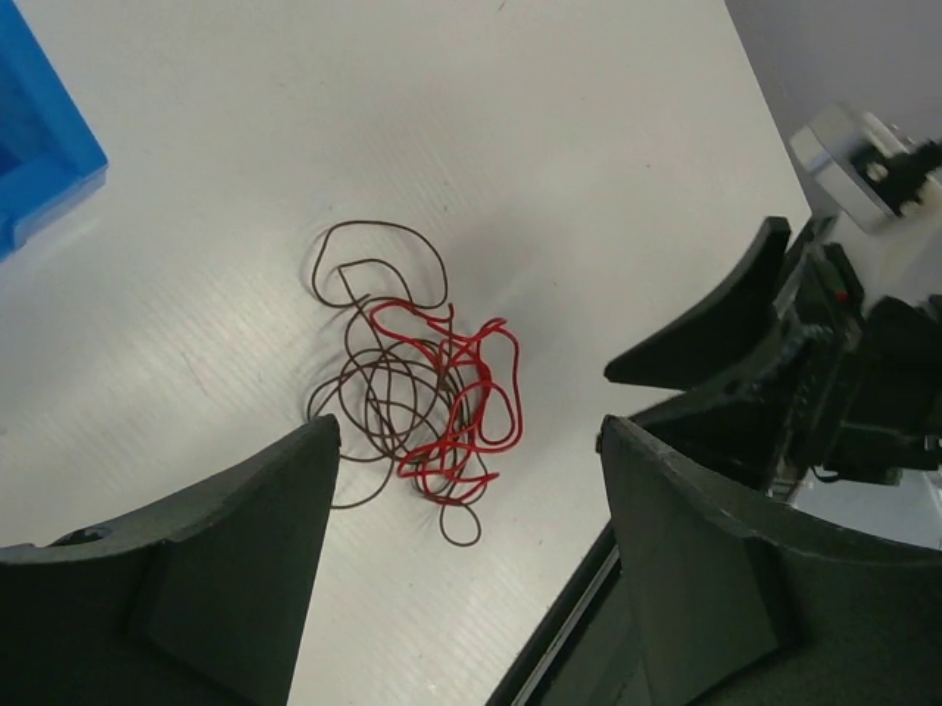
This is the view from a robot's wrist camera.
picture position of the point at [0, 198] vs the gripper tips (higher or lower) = higher
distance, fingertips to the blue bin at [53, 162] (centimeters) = 19
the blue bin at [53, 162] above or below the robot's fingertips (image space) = above
